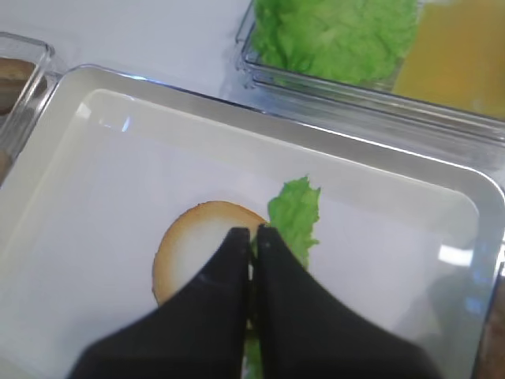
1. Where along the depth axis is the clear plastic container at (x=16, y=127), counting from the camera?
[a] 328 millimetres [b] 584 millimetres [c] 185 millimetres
[a] 328 millimetres
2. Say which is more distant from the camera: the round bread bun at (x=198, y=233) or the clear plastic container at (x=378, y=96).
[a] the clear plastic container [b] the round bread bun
[b] the round bread bun
